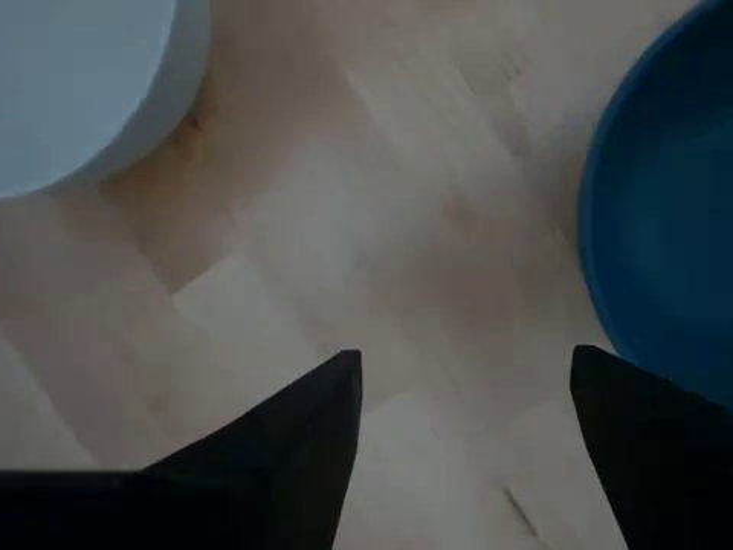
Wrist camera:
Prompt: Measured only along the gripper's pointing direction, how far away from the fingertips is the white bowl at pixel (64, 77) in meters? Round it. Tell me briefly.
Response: Still 0.15 m.

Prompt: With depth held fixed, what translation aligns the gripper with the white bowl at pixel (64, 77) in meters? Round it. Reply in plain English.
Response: Needs 0.18 m to the left and 0.06 m up to point at the white bowl at pixel (64, 77).

